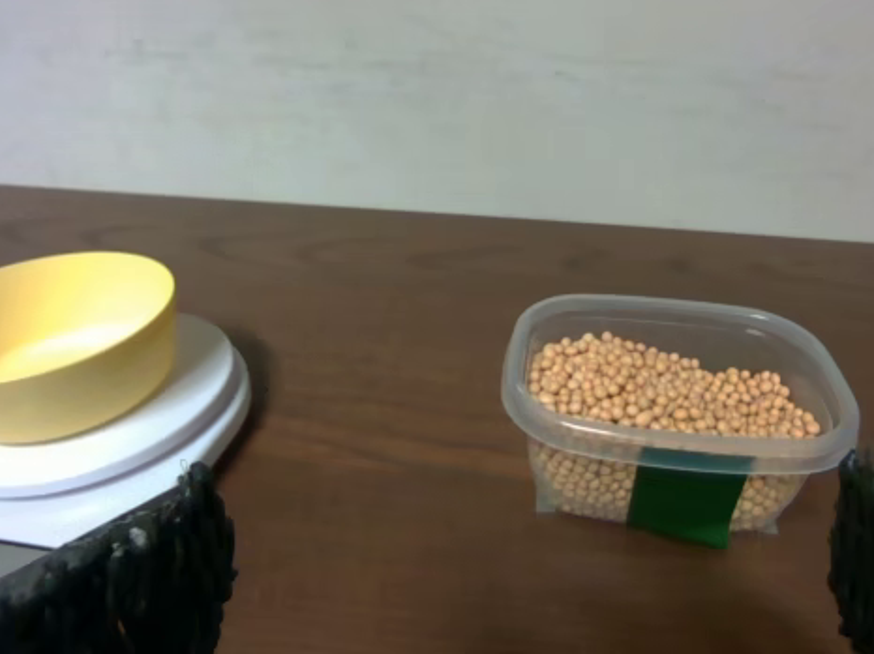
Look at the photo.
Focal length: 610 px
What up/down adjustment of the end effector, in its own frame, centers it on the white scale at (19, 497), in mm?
down by 113 millimetres
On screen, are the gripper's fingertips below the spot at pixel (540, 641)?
no
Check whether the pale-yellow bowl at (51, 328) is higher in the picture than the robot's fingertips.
yes
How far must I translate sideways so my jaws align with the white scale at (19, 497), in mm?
left by 222 millimetres
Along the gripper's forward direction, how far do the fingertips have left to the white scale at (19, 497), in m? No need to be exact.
roughly 0.13 metres
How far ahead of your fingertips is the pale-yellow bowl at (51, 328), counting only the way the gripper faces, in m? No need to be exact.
roughly 0.22 metres
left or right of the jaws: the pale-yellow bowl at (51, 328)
left
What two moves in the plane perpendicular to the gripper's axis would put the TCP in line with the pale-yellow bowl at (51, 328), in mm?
left by 257 millimetres and down by 73 millimetres
